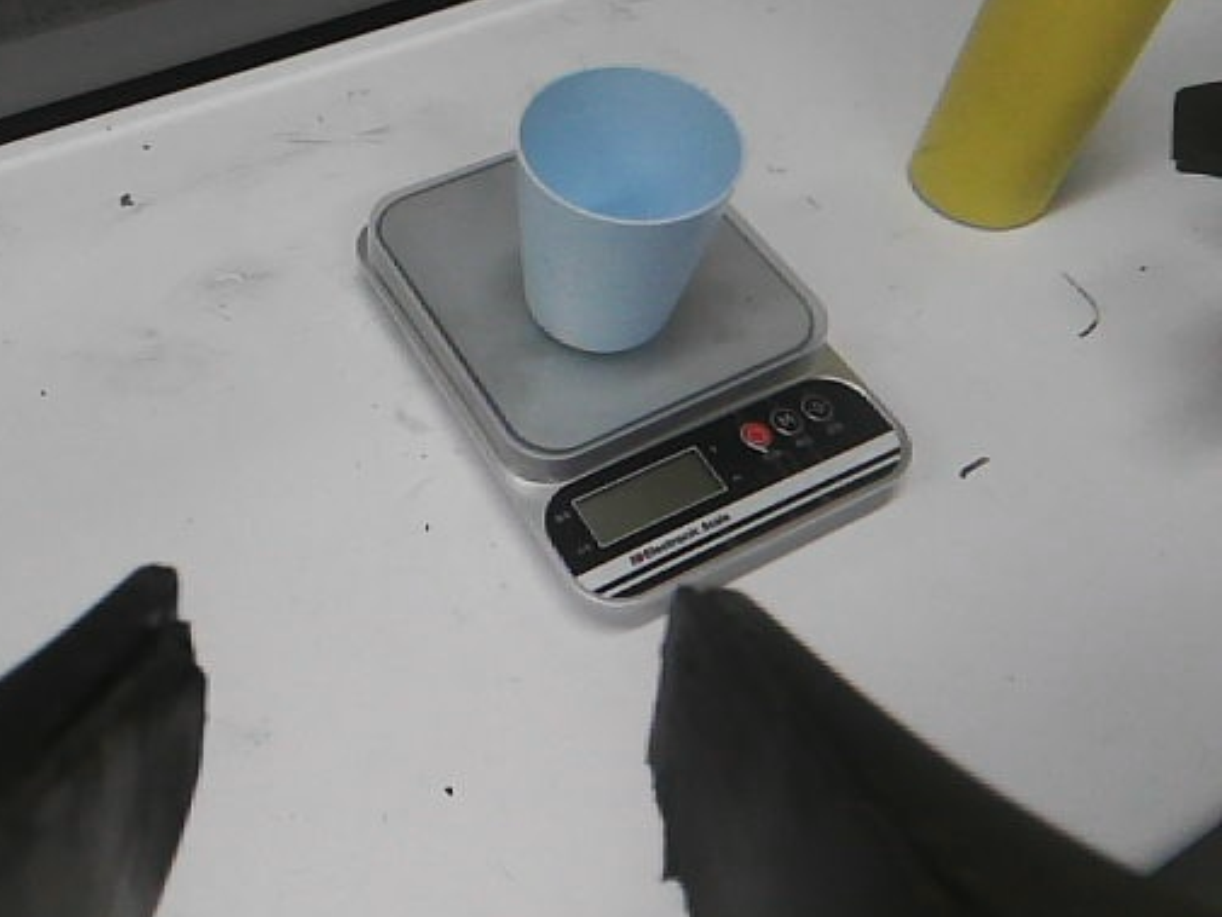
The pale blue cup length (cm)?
9.8
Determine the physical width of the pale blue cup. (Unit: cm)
6.7
